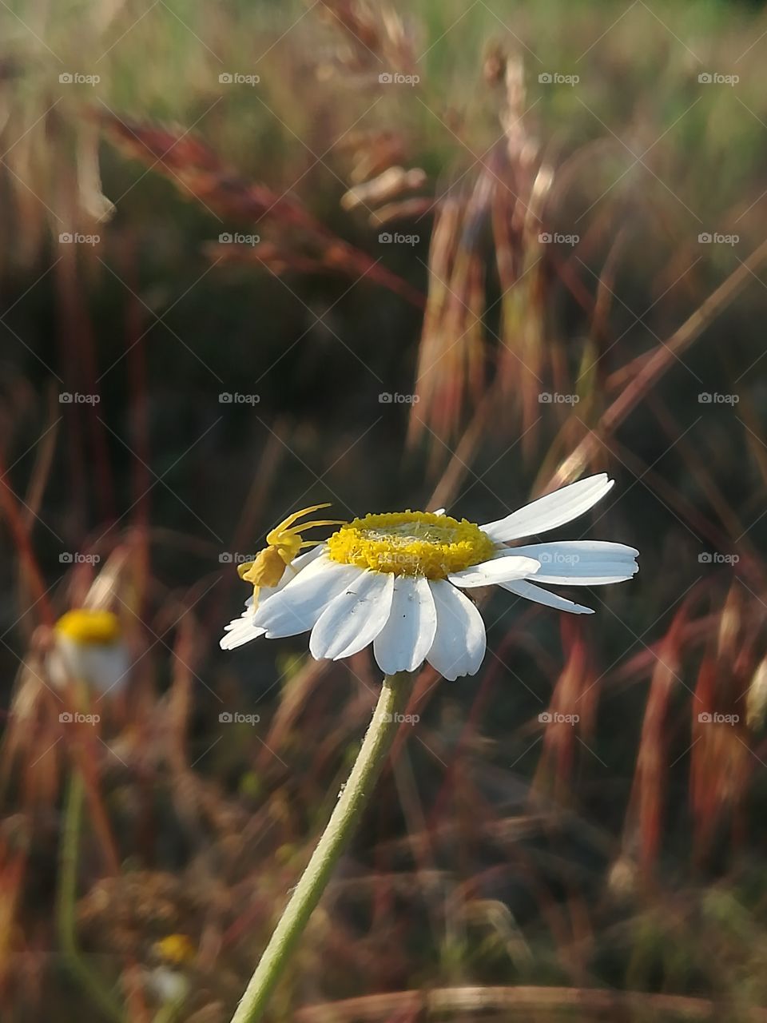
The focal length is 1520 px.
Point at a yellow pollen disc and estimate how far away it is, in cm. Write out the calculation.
Position in the image: (411, 544)
Opposite edges: (327, 543), (493, 547)
Apparent size = sqrt((493 - 327)^2 + (547 - 543)^2) = 166 px
Actual size ≈ 1.1 cm
Depth = focal length * actual size / apparent size = 1520 * 1.1 / 166 = 10.1 cm
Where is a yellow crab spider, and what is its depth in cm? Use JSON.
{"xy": [281, 550], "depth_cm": 9.9}
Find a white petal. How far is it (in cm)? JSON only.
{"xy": [550, 510], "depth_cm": 10.4}
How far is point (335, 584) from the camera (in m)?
0.097
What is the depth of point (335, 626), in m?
0.093
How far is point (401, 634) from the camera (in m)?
0.090
